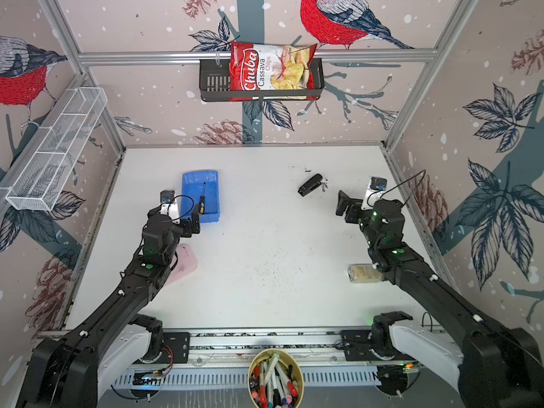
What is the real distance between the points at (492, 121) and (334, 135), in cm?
56.4
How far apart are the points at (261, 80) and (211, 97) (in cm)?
17.3
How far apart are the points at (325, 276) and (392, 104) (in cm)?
72.4
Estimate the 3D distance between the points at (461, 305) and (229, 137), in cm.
96.0
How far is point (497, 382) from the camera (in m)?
0.393
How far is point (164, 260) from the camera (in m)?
0.648
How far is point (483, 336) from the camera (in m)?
0.419
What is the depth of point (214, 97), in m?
0.940
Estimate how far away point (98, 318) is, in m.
0.479
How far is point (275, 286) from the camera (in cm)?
85.3
